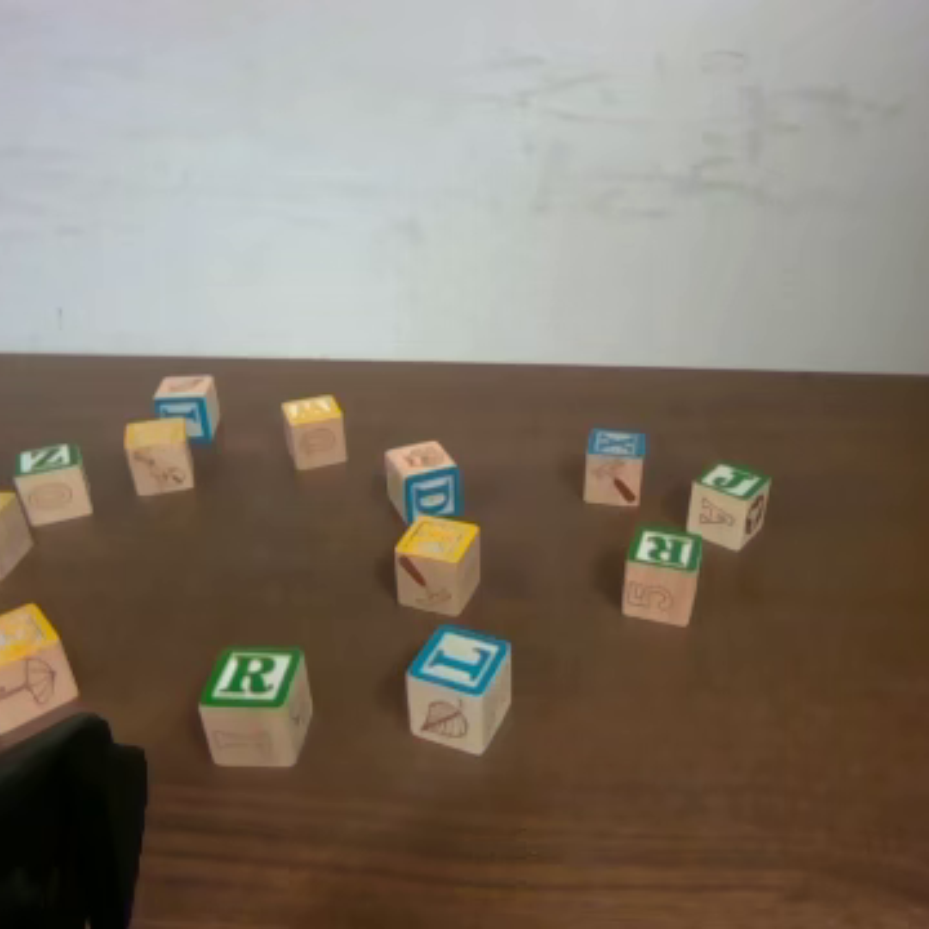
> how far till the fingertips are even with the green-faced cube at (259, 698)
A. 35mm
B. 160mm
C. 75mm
B
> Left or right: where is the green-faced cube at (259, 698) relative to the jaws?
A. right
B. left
B
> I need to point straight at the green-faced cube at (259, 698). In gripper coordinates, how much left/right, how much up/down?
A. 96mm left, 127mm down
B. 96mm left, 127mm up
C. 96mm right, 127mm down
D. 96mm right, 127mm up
A
